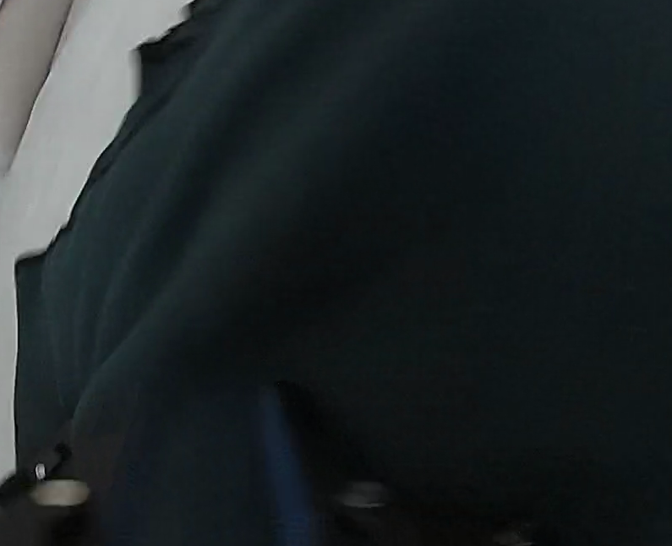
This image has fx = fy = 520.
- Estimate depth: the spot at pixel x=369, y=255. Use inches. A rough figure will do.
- 5 inches
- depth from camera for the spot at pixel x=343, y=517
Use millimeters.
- 77 millimeters
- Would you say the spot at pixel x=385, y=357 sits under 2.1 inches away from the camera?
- nope
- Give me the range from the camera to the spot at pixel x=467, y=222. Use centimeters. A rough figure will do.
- 11 centimeters
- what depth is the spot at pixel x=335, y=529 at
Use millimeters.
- 76 millimeters
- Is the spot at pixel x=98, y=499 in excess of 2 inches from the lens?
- yep
